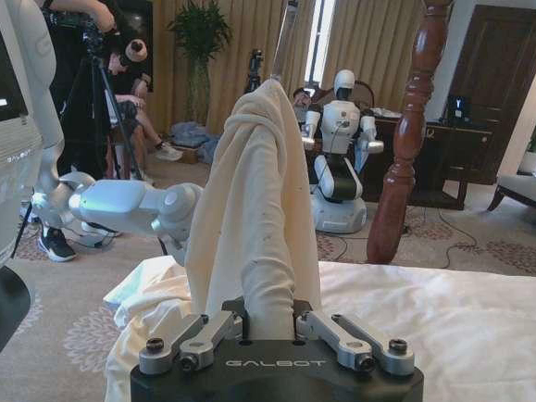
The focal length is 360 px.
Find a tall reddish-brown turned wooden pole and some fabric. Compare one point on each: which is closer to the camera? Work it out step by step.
Tall reddish-brown turned wooden pole: pixel (384, 235), depth: about 111.1 cm
Fabric: pixel (473, 326), depth: about 77.8 cm
Depths: 77.8 < 111.1
Answer: fabric
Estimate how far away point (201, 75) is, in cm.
454.4
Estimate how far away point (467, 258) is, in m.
2.647
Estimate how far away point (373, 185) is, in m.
3.479
